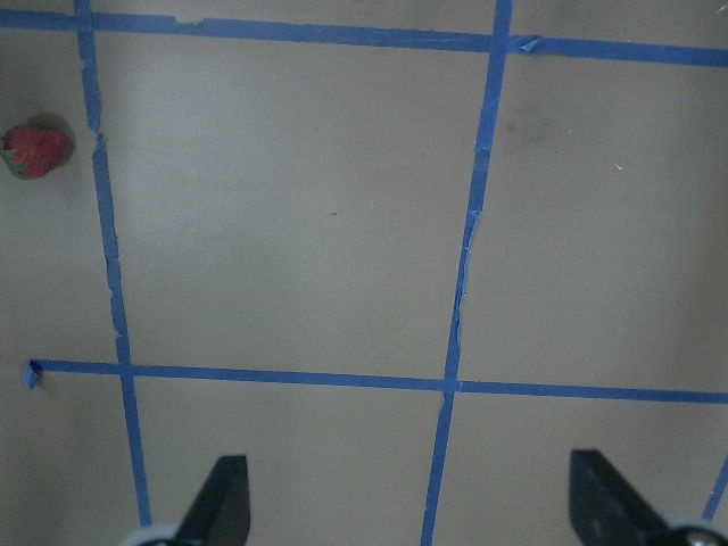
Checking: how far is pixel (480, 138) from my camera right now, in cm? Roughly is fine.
about 33 cm
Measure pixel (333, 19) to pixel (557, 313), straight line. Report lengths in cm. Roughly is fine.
about 25 cm
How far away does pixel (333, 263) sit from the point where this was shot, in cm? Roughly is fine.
about 36 cm
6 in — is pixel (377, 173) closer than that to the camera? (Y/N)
N
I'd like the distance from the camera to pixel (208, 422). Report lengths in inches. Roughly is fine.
about 16 in
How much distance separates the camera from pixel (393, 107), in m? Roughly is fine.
about 0.33 m
